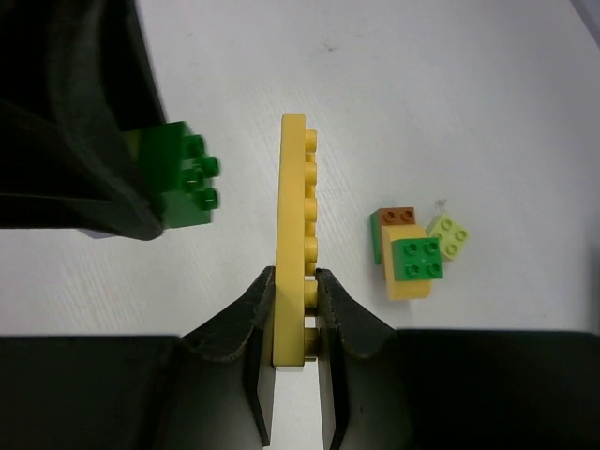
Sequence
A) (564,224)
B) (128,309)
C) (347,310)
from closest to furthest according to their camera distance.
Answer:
(347,310), (128,309), (564,224)

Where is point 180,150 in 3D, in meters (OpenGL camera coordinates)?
(-0.044, 0.028, -0.139)

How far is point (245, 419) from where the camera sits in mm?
65

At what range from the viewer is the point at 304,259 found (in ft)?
0.404

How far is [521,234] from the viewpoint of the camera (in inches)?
14.05

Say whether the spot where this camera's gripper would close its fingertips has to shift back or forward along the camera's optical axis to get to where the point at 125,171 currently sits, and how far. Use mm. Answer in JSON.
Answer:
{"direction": "back", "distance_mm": 40}

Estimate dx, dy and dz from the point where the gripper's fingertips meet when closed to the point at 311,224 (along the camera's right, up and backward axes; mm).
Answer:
(6, 20, 12)

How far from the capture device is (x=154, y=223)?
0.461 feet

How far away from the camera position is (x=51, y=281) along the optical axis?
0.308 m

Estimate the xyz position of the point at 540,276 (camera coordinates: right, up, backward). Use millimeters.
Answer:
(234, -51, -352)

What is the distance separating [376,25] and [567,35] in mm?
218

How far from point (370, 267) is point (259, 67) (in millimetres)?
220

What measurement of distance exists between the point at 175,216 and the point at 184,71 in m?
0.254

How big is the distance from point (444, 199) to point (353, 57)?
169 mm

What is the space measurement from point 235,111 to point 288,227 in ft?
0.829

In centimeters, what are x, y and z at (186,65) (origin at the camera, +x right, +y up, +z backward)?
(-10.6, 15.2, -35.3)

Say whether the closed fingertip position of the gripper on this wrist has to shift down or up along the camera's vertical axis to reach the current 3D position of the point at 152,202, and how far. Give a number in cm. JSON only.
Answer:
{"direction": "up", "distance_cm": 2.8}

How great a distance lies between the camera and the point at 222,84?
35.3cm

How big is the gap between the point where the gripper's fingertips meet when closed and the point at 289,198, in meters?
0.034

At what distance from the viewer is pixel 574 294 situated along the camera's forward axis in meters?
0.352

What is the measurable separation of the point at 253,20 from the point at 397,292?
29.6cm

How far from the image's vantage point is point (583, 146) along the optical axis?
381 mm

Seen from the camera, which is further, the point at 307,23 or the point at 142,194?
the point at 307,23

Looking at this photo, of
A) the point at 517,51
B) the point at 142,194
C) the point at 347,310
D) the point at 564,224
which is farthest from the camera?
the point at 517,51

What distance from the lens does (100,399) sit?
1.20 inches

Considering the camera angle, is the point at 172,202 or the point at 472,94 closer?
the point at 172,202

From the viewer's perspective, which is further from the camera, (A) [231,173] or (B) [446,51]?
(B) [446,51]
